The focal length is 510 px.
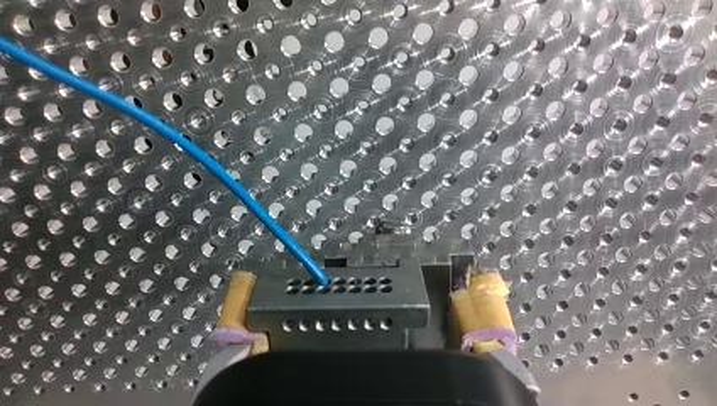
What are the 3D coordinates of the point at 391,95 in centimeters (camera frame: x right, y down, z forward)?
(1.7, -6.6, 27.6)

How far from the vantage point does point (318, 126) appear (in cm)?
28.5

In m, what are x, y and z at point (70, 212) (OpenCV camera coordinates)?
(-0.178, -0.003, 0.313)

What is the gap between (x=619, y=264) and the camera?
1.018 feet

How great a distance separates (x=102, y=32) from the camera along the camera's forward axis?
26.7 cm

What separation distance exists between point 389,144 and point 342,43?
0.060m

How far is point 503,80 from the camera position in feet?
0.882

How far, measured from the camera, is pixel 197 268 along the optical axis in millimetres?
331

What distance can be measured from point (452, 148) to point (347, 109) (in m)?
0.063

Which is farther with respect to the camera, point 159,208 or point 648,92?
point 159,208

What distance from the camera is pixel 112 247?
323 mm

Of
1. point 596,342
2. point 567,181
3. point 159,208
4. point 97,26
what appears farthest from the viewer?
point 596,342

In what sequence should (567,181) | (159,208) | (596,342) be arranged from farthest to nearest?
(596,342) > (159,208) > (567,181)

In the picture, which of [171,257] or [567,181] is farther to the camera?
[171,257]

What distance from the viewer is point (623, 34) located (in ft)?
0.841

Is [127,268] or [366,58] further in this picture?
[127,268]

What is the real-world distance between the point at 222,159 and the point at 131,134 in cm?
5.3

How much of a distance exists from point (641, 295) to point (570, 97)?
137mm

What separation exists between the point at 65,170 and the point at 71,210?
0.026 metres

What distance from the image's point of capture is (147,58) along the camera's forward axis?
0.273 m

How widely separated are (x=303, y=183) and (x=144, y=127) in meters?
0.095

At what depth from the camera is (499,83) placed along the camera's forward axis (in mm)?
270

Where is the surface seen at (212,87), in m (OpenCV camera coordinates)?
(-0.081, -0.071, 0.279)
